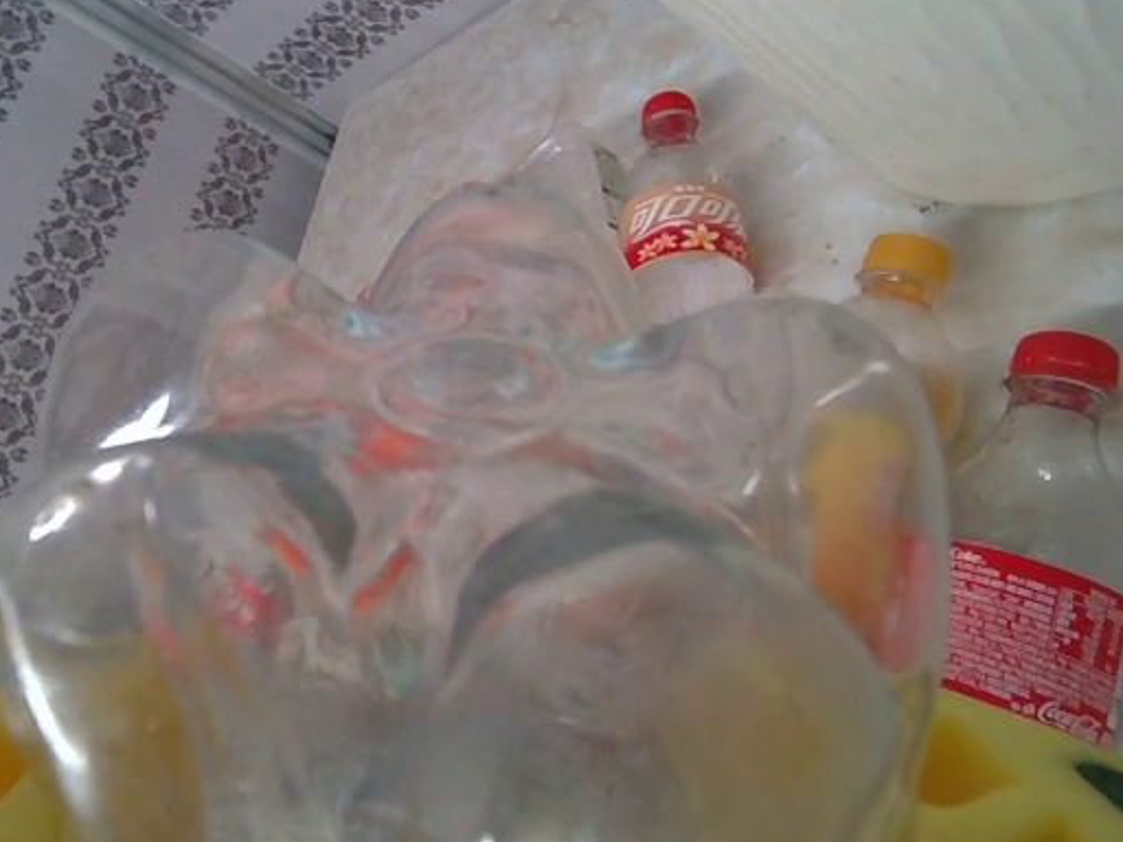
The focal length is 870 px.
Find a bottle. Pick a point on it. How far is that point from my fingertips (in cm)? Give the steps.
Where the fingertips would meet: at (447, 675), depth ≈ 9.3 cm
Bottle: at (683, 220), depth ≈ 40.7 cm
Ahead = object depth - fingertip depth = 40.7 - 9.3 = 31.4 cm
Right of the fingertips ≈ 11.4 cm
Down from the fingertips ≈ -9.6 cm
Distance = sqrt(ahead^2 + right^2 + down^2) = sqrt(31.4^2 + 11.4^2 + (-9.6)^2) = 34.8 cm
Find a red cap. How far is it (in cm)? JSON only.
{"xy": [1071, 356], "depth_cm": 27.9}
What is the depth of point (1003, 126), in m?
0.298
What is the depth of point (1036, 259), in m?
0.330
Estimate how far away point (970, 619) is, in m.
0.248
